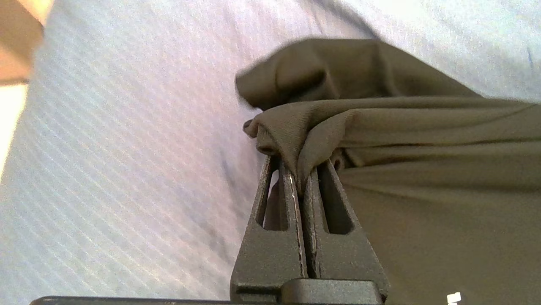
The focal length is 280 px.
Q1. What is the distance between the camera and the spot at (144,276)?
A1. 193 mm.

Q2. Looking from the camera, how much further away is the spot at (203,23) than the spot at (209,217)?
A2. 47 mm.

Q3. From the camera, how far is the spot at (236,125)?
A3. 225 mm.

Q4. Need the closer of the spot at (250,165) and the spot at (284,39) to the camera.
A4. The spot at (250,165).

Q5. What's the range from the camera to the spot at (168,110)?
A5. 228 mm.

Q6. Kindly provide the distance between the spot at (144,276) and the spot at (168,110).
A6. 126 mm.

